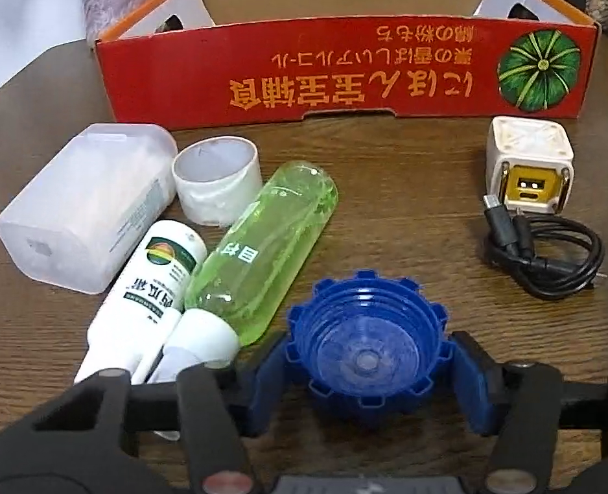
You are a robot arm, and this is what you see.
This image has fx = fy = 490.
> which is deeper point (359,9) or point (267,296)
Point (359,9) is the farther one.
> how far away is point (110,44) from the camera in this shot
It's 27.2 centimeters away.
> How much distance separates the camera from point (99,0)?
The camera is 46.3 centimeters from point (99,0).
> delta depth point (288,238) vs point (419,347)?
Estimated 3.8 centimeters.
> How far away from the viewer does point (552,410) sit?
About 7.8 centimeters.
